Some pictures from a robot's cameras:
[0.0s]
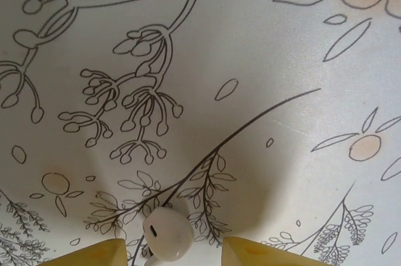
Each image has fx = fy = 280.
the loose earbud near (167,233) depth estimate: 8.5 centimetres.
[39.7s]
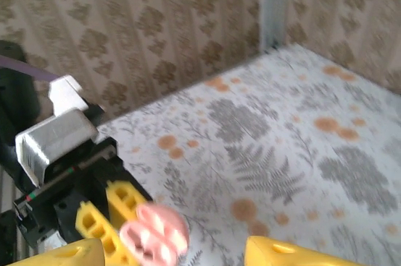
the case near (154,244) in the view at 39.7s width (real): 4.3 centimetres.
